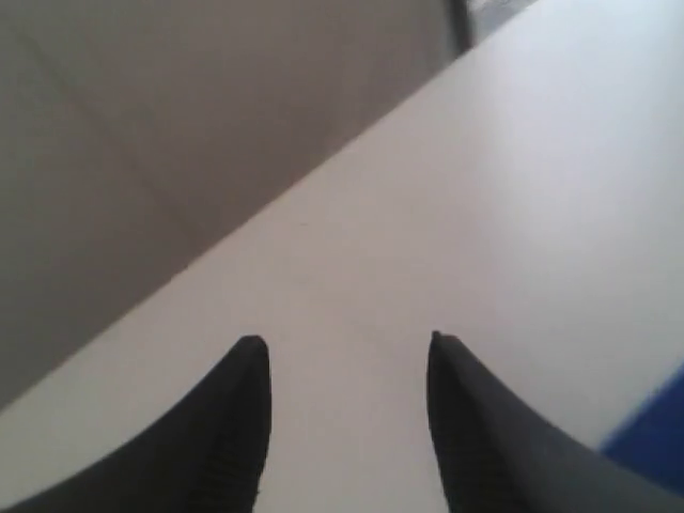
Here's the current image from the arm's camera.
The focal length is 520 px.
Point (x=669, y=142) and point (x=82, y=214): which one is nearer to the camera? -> point (x=669, y=142)
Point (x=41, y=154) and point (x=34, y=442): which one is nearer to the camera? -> point (x=34, y=442)
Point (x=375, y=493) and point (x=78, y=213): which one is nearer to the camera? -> point (x=375, y=493)
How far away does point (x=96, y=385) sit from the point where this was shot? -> 34.0 centimetres
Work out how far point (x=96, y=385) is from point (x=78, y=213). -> 18.1 centimetres
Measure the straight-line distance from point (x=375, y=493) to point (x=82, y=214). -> 34.8 centimetres
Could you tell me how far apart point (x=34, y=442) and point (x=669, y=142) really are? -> 44.0 centimetres
